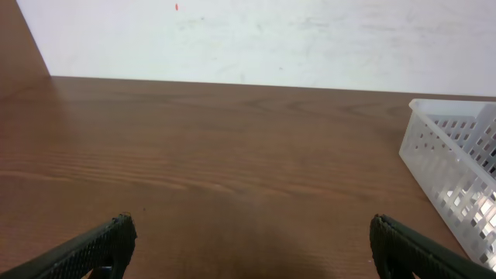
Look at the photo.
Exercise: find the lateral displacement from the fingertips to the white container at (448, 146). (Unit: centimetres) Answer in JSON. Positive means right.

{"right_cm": 22.0}

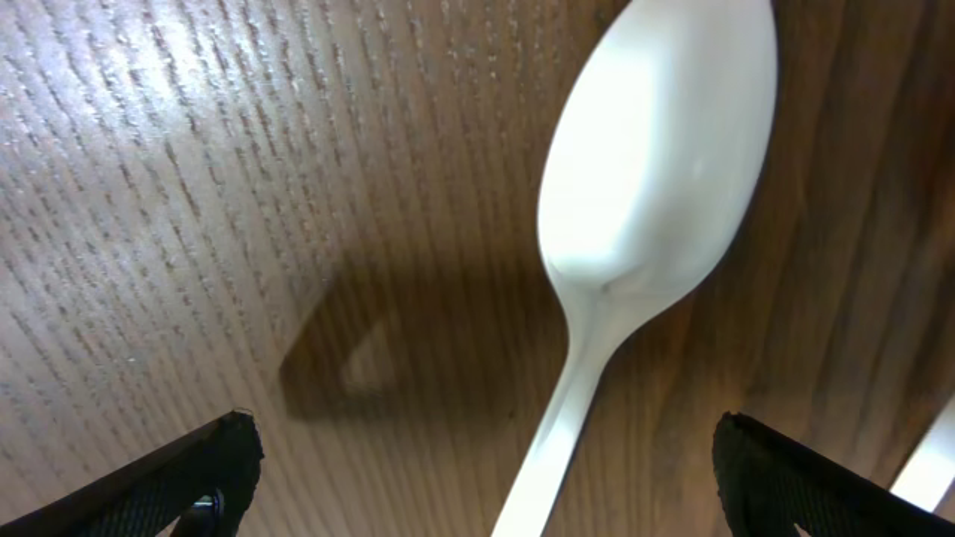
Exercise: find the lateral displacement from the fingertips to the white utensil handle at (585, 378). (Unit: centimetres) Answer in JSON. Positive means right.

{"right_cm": 2.3}

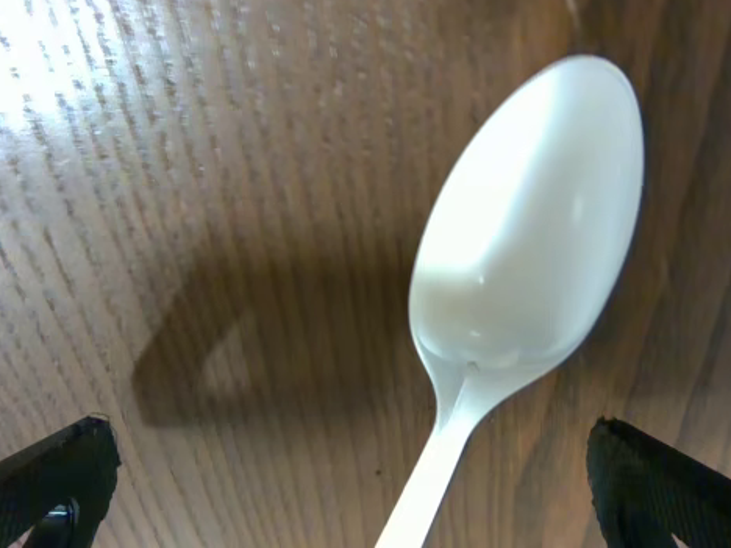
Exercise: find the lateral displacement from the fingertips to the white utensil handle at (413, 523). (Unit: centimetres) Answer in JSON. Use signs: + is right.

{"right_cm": 1.7}

